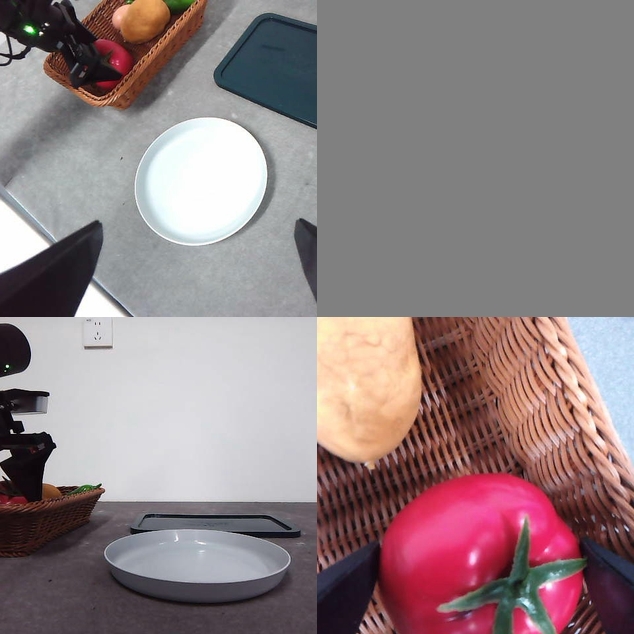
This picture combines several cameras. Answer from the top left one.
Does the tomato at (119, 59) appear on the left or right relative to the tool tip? Left
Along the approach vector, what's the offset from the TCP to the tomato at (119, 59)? 0.415 m
